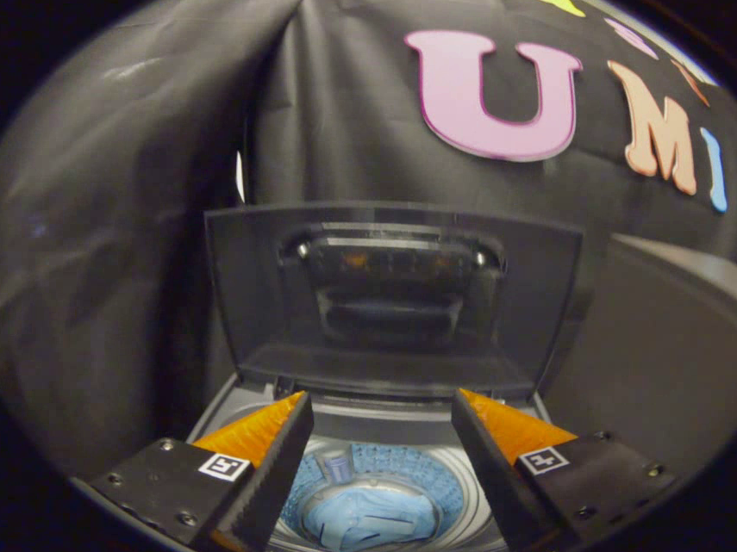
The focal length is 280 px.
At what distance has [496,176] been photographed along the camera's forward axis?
37.3 cm

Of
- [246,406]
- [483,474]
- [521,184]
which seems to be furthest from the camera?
[521,184]

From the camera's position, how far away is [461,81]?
1.021 feet

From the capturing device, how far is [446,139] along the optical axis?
14.13 inches

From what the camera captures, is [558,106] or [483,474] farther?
[558,106]

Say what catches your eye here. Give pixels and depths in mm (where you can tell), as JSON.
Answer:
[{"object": "lid", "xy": [393, 299]}, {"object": "clothes", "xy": [370, 517]}, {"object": "washing machine", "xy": [234, 397], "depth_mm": 281}]

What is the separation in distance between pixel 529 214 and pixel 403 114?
0.869 ft

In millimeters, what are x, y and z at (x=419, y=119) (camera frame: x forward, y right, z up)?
(359, 72, 272)

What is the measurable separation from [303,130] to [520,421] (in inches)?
18.97

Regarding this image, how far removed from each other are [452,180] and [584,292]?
338 millimetres

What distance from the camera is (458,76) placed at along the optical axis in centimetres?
30.8

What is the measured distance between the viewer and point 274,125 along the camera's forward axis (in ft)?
1.236

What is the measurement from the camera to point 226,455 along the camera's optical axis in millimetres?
73

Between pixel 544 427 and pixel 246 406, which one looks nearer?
pixel 544 427

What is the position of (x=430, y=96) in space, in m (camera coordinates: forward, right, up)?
(0.328, 0.085, 0.305)

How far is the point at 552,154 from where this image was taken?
1.085 feet

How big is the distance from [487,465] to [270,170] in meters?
0.479

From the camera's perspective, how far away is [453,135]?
13.80 inches
